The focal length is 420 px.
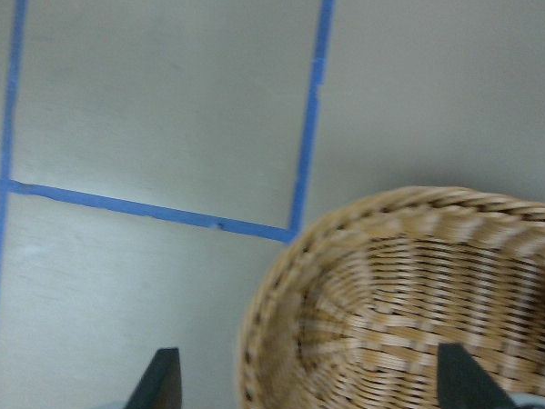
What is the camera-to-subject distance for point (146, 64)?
0.325 m

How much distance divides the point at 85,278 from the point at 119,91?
0.152 metres

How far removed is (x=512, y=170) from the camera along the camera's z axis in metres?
0.311

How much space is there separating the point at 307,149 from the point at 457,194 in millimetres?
117

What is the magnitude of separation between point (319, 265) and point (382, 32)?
0.177m

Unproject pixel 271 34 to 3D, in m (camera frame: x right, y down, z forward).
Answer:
(-0.001, -0.127, 0.316)

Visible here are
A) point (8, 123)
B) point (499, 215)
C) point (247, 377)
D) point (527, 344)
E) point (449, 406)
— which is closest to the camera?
point (449, 406)

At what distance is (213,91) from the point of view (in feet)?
1.058

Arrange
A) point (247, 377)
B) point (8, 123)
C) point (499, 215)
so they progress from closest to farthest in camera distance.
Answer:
point (499, 215)
point (247, 377)
point (8, 123)

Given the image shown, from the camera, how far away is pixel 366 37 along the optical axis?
312 mm

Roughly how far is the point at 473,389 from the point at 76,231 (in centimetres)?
30.9

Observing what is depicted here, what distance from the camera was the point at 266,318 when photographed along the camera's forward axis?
0.841 ft

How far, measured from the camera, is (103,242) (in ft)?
1.111

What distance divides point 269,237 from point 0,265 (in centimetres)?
22.4

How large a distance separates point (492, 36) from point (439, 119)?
0.229 ft

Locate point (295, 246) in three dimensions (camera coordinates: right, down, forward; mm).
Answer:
(14, 25, 252)

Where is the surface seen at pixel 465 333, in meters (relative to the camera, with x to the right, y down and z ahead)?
(0.140, 0.094, 0.306)

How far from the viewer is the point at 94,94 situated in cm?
32.9

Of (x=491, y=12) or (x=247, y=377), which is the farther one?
(x=491, y=12)

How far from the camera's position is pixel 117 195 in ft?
1.098

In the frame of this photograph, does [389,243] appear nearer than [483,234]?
No

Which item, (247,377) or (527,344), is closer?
(247,377)

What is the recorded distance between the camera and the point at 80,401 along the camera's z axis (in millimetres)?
352
